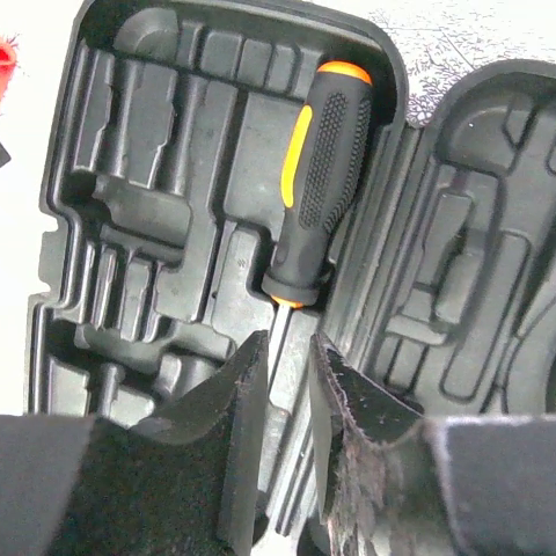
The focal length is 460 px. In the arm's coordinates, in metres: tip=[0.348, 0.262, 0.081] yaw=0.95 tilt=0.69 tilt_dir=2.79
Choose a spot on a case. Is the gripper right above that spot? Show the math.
Case: pixel (490, 266)
Spot straight below the gripper: (313, 303)
Offset right in the image ≈ 0.074 m
Offset up in the image ≈ 0.016 m
Image right, in the arm's axes = (cos(yaw), sin(yaw)) = (cos(0.95), sin(0.95)) = (0.582, 0.813)
Image up, in the arm's axes = (-sin(yaw), cos(yaw)) = (-0.813, 0.582)
Move = offset right × image right + offset up × image up = 0.074 × (0.582, 0.813) + 0.016 × (-0.813, 0.582) = (0.030, 0.069) m
Goal = tip + move = (0.348, 0.262) + (0.030, 0.069) = (0.378, 0.331) m
Distance to move = √(0.030² + 0.069²) = 0.075 m
Lined up (within 0.02 m)? 0.075 ≥ 0.02, so no
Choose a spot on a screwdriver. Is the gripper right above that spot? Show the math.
Screwdriver: pixel (323, 161)
Spot straight below the gripper: (313, 303)
Offset right in the image ≈ 0.004 m
Offset up in the image ≈ 0.060 m
Image right, in the arm's axes = (cos(yaw), sin(yaw)) = (cos(0.95), sin(0.95)) = (0.582, 0.813)
Image up, in the arm's axes = (-sin(yaw), cos(yaw)) = (-0.813, 0.582)
Move = offset right × image right + offset up × image up = 0.004 × (0.582, 0.813) + 0.060 × (-0.813, 0.582) = (-0.046, 0.038) m
Goal = tip + move = (0.348, 0.262) + (-0.046, 0.038) = (0.302, 0.300) m
Distance to move = √((-0.046)² + 0.038²) = 0.060 m
Lined up (within 0.02 m)? 0.060 ≥ 0.02, so no
